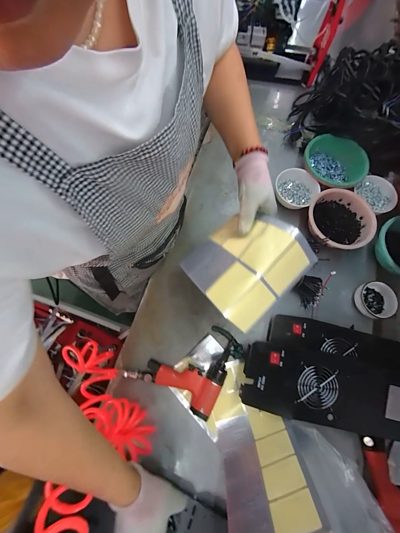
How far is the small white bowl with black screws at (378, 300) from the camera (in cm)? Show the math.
Edge pixels: (353, 300), (397, 300)
Real size across the line of sight ≈ 11.8 cm
Size in the image = 397 - 353 = 44 px
Focal length ≈ 220 px
Distance = focal length · real size / size in the image = 220 · 11.8 / 44 = 59.0 cm
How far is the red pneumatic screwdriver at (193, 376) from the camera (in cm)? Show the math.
Edge pixels: (150, 373), (226, 373)
Real size across the line of sight ≈ 18.2 cm
Size in the image = 226 - 150 = 76 px
Distance = focal length · real size / size in the image = 220 · 18.2 / 76 = 52.7 cm
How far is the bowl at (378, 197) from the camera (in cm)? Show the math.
Edge pixels: (364, 178), (393, 209)
Real size across the line of sight ≈ 12.6 cm
Size in the image = √((393 - 364)² + (209 - 178)²) = 42 px
Distance = focal length · real size / size in the image = 220 · 12.6 / 42 = 66.0 cm
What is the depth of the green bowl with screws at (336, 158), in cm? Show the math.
Edge pixels: (304, 161), (369, 161)
Real size across the line of sight ≈ 20.3 cm
Size in the image = 369 - 304 = 65 px
Distance = focal length · real size / size in the image = 220 · 20.3 / 65 = 68.7 cm
